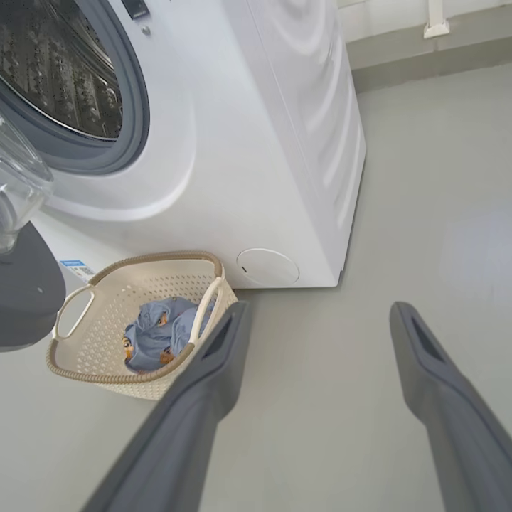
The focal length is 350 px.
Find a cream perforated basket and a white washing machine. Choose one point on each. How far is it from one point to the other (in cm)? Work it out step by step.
Cream perforated basket: pixel (149, 278), depth ≈ 65.2 cm
White washing machine: pixel (178, 102), depth ≈ 39.2 cm
Gap across the image ≈ 26.2 cm
Depth gap = 65.2 - 39.2 = 26.0 cm
Straight-line distance = √(gap across the image² + depth gap²) = √(26.2² + 26.0²) = 36.9 cm
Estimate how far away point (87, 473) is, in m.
0.523
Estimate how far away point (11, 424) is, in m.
0.635
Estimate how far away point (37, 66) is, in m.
0.518
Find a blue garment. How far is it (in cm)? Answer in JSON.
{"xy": [153, 338], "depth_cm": 56.4}
